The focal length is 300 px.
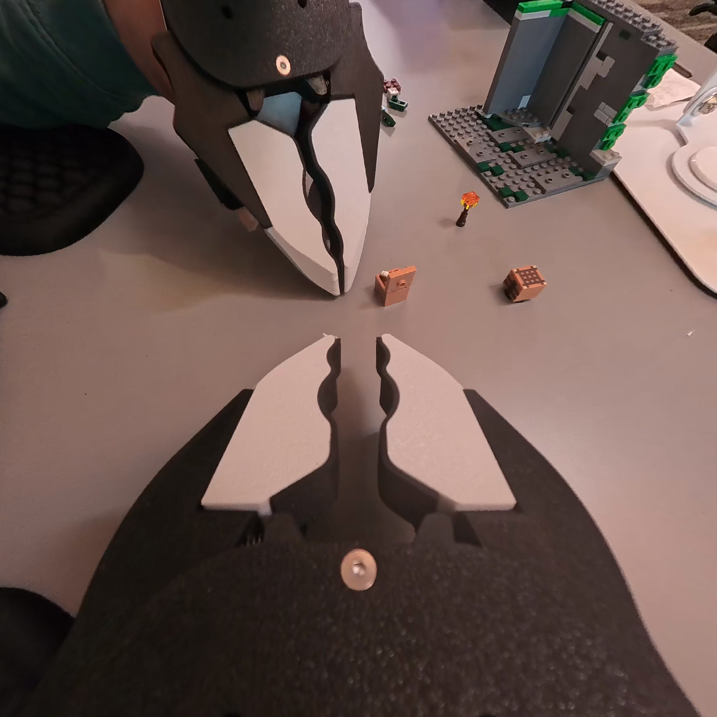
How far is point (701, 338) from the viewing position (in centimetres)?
18.4

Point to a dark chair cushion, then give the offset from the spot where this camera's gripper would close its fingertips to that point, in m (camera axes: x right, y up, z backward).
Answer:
[58,186], offset (-0.204, 0.108, -0.060)

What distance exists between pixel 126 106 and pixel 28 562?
10.84 inches

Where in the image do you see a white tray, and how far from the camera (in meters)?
(682, 201), 0.231 meters

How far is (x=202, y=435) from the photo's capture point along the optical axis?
3.11 inches

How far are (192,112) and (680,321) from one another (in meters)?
0.29

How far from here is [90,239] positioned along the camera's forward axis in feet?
0.69

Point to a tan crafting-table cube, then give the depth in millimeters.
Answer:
[525,284], 179 millimeters

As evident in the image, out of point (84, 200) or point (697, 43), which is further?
point (697, 43)

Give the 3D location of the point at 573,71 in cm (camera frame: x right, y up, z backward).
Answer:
(16.2, 21.6, -22.7)

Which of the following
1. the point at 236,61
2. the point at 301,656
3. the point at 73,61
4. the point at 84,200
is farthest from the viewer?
the point at 84,200

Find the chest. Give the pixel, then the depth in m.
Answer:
(395,286), 0.175 m

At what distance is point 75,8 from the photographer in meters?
0.15

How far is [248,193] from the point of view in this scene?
5.45 inches

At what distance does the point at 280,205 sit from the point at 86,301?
143mm

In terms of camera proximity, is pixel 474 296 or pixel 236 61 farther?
pixel 474 296

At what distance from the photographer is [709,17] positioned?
2094mm

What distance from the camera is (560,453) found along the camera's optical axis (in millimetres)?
154

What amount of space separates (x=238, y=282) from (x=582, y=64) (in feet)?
0.97

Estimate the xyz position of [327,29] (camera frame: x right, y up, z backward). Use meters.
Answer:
(-0.013, 0.138, -0.126)

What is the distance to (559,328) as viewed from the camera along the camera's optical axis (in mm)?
186
